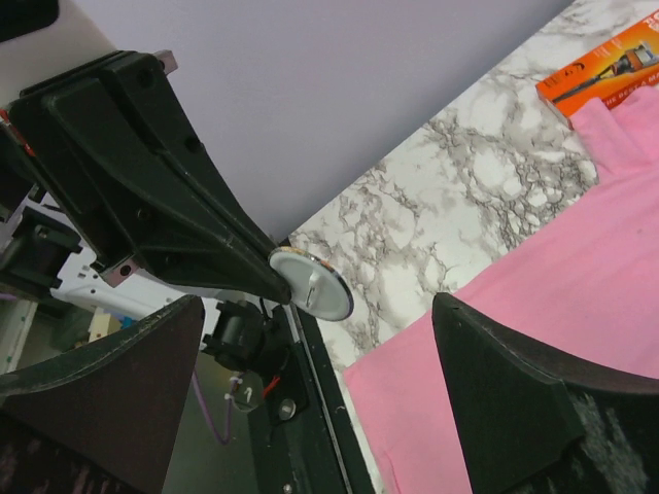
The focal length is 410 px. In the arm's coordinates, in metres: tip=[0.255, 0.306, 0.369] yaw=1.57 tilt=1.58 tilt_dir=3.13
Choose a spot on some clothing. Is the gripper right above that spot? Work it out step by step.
Clothing: at (578, 288)
Where the gripper would land: (536, 476)
Error right in the image ≈ 0.100 m
Error up in the image ≈ 0.169 m
Image right, in the arm's axes = (cos(yaw), sin(yaw)) = (cos(1.57), sin(1.57)) = (0.001, 1.000)
Image up, in the arm's axes = (-sin(yaw), cos(yaw)) = (-1.000, 0.001)
Move = error right × image right + error up × image up = 0.100 × (0.001, 1.000) + 0.169 × (-1.000, 0.001) = (-0.169, 0.100) m
New position = tip + move = (0.255, 0.306) + (-0.169, 0.100) = (0.086, 0.406) m
Distance to move = √((-0.169)² + 0.100²) = 0.196 m
Lined up (within 0.02 m)? 0.196 ≥ 0.02, so no
